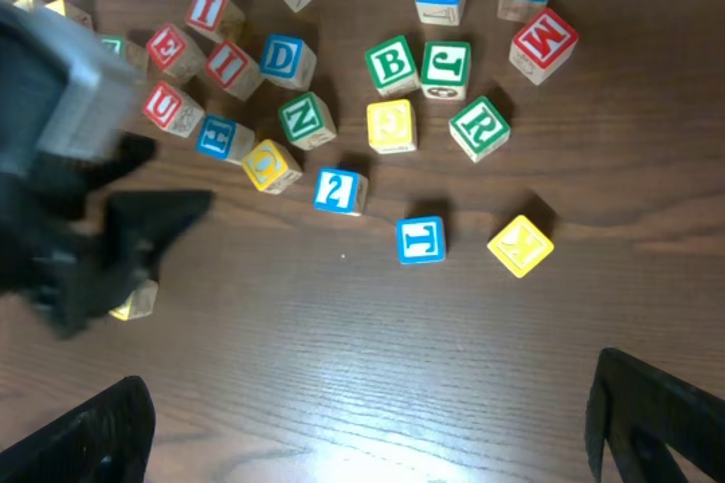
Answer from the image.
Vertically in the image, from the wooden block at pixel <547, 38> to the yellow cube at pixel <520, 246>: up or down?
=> Down.
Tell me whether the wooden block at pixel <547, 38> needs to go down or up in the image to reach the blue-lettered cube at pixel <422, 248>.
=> Down.
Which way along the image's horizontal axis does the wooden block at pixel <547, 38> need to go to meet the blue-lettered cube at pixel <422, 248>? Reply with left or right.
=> Left.
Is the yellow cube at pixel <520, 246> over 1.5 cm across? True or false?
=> True.
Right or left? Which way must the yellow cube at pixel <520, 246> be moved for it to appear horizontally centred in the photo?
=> Left.
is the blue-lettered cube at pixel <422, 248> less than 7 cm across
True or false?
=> True.
